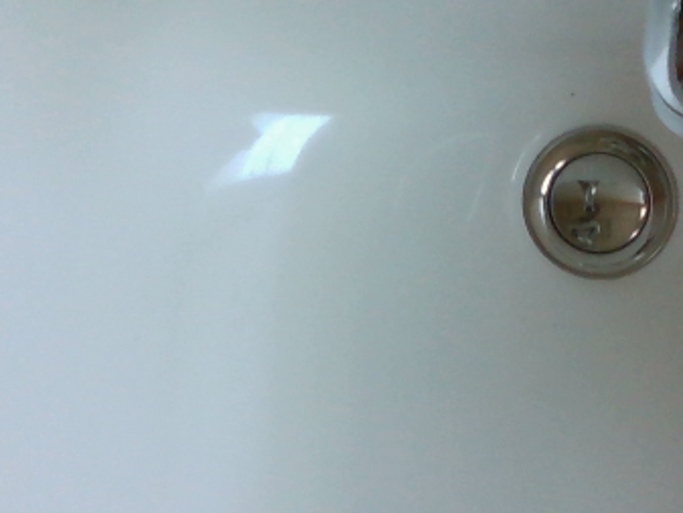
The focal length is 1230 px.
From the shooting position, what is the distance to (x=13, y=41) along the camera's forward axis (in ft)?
1.059

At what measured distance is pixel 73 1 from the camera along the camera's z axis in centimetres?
32.5

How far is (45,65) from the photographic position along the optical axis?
32.6 cm

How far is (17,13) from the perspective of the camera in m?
0.322

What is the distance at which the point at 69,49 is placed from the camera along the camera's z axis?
327 mm

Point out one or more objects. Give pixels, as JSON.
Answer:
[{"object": "glossy white sink basin", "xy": [260, 489]}]

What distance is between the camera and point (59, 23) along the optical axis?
0.325 meters
